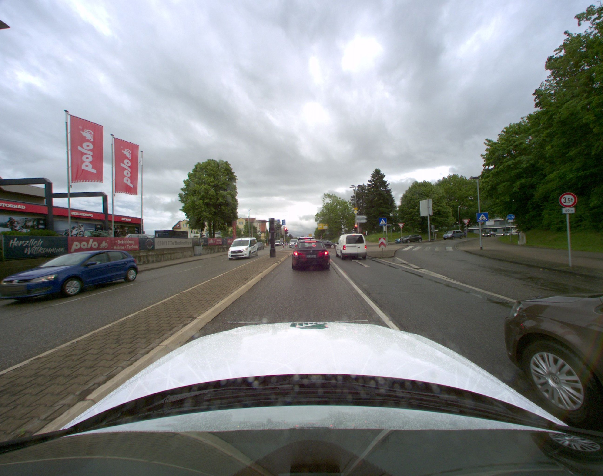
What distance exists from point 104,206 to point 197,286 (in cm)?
3679

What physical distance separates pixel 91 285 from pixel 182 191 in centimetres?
3861

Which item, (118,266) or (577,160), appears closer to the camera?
(118,266)

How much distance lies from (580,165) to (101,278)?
1058 inches

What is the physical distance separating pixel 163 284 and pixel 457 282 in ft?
33.6

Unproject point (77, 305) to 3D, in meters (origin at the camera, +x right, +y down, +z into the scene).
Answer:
(-6.07, 1.82, 6.00)

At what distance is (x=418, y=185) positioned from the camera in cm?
5840

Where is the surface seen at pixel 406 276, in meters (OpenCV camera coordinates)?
(3.80, 1.51, 8.54)

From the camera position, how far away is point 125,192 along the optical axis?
1603 cm

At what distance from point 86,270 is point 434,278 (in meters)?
12.2

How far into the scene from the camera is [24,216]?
77.3 ft

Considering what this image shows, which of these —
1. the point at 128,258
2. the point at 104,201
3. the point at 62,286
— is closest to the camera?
the point at 62,286

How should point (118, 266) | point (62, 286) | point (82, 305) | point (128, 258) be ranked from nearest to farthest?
point (82, 305), point (62, 286), point (118, 266), point (128, 258)

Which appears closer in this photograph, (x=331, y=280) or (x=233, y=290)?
(x=233, y=290)

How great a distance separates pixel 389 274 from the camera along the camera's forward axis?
9.01 metres

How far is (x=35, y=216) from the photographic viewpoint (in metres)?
24.5

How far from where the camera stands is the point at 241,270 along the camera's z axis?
34.2 ft

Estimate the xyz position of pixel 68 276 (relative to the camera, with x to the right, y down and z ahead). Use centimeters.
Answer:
(-783, 130, 743)

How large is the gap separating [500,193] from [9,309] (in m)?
37.0

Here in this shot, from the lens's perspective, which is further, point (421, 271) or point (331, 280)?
point (421, 271)

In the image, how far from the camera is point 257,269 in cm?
1069

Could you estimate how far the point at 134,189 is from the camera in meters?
16.6

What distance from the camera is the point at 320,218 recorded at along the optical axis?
63.5 metres
